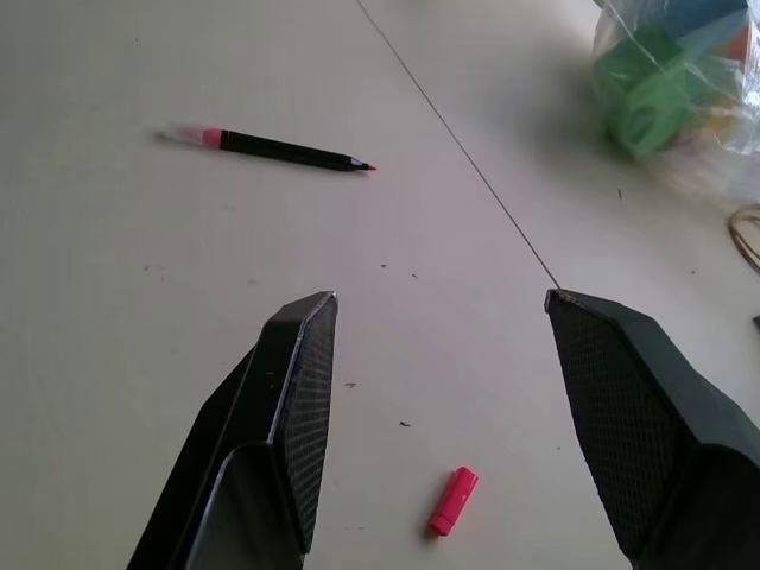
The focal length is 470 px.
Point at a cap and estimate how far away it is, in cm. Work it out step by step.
Location: (451, 500)
Edge pixels: (436, 535), (469, 469)
Size in the image = sqrt((469 - 436)^2 + (535 - 469)^2) = 74 px
Real size ≈ 3.2 cm
Depth = focal length * real size / size in the image = 470 * 3.2 / 74 = 20.3 cm
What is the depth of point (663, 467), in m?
0.061
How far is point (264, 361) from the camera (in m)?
0.070
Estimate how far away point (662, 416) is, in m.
0.061
